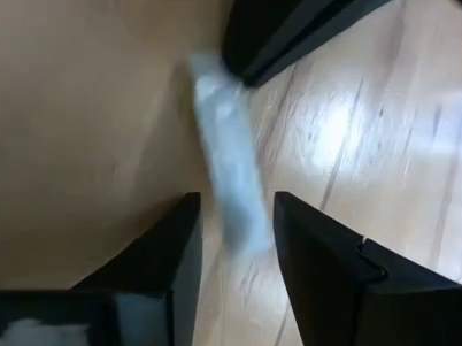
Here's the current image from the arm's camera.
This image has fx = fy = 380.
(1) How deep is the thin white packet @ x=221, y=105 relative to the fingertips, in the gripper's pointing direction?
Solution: Roughly 1.8 centimetres ahead of the tips.
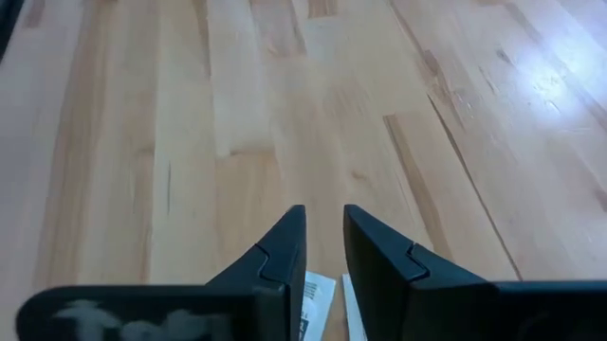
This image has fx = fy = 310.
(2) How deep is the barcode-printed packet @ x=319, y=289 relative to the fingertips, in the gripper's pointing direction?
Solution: Roughly 5.0 centimetres ahead of the tips.
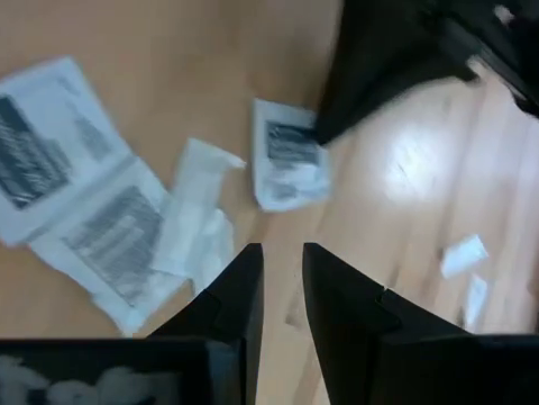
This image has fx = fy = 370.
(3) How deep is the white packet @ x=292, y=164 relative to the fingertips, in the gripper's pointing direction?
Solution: Roughly 9.9 centimetres ahead of the tips.
